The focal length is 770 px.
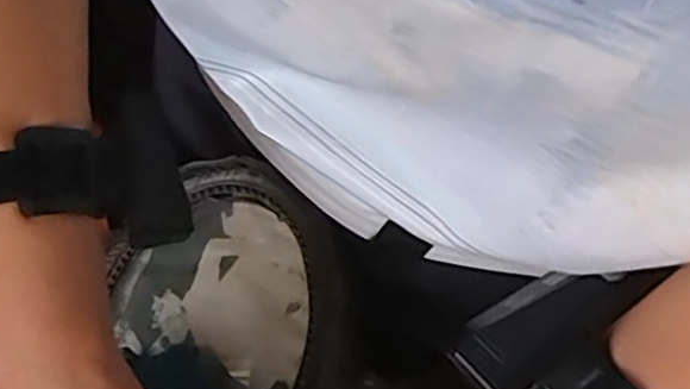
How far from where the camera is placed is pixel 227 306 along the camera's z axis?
18.25 inches

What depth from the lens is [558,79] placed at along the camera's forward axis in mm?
207

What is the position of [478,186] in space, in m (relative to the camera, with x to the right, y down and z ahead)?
(0.046, -0.003, 0.289)

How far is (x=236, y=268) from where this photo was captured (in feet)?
1.536

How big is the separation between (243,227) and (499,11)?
30.8 centimetres

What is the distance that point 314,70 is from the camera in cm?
28.2

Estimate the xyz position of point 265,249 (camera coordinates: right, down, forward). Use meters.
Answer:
(-0.049, 0.033, 0.467)

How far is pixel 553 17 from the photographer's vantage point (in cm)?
19.1

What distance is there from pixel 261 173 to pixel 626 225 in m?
0.244

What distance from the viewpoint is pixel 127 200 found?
0.326 meters

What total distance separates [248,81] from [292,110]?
2.2cm

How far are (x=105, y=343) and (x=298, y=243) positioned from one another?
16.7 cm

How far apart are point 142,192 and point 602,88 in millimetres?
201

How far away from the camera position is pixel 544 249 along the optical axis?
287 mm

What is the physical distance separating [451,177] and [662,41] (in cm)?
11.4

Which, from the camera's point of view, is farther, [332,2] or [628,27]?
[332,2]

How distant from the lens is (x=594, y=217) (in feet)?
0.876

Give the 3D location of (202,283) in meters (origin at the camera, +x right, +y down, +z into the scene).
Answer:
(-0.089, 0.056, 0.470)

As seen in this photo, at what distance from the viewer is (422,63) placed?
9.23 inches
